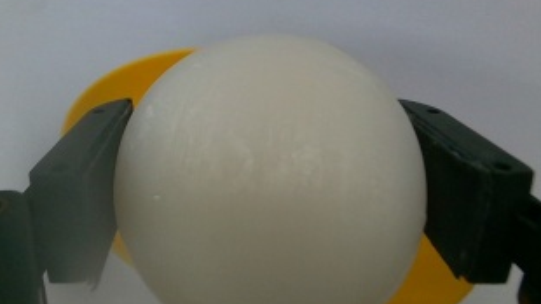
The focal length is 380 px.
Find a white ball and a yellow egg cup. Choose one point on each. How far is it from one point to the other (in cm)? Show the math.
White ball: at (271, 182), depth ≈ 6.7 cm
Yellow egg cup: at (433, 290), depth ≈ 8.8 cm
Offset across the image ≈ 5.0 cm
Depth offset = 8.8 - 6.7 = 2.1 cm
Straight-line distance = √(offset across the image² + depth offset²) = √(5.0² + 2.1²) = 5.4 cm
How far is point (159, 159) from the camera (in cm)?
7.3
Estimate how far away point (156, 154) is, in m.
0.07
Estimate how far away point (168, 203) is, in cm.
7.1
